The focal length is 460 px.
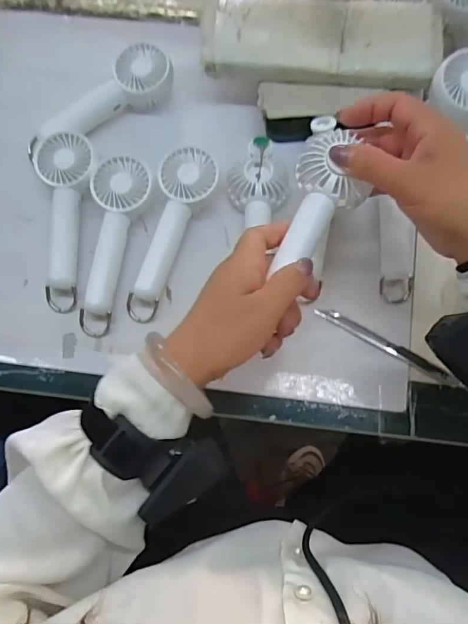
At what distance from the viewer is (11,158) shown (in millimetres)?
491

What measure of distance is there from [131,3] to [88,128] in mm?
171

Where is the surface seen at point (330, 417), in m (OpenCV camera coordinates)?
(0.085, 0.094, 0.394)

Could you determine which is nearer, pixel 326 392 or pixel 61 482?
pixel 61 482

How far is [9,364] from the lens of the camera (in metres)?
0.42

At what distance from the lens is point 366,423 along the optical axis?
0.39 meters

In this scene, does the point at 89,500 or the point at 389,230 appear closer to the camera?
the point at 89,500

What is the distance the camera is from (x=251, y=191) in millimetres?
432

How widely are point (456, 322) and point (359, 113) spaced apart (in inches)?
6.54

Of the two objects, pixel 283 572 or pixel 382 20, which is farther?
pixel 382 20

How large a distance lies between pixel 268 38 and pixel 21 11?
0.957ft

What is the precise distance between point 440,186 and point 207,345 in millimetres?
181

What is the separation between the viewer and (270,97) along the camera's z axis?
0.45m

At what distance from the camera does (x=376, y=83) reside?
0.44m

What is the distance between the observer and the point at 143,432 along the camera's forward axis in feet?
0.95

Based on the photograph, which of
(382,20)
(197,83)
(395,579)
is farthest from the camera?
(197,83)

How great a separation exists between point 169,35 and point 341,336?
1.222 ft

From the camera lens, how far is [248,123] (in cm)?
48.4

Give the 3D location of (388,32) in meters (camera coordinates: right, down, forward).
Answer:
(0.140, -0.250, 0.445)

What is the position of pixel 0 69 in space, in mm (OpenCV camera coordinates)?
(-252, -258, 519)

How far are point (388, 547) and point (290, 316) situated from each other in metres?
0.21

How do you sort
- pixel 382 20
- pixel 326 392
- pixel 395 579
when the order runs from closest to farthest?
1. pixel 395 579
2. pixel 326 392
3. pixel 382 20

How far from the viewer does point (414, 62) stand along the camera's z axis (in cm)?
43.5
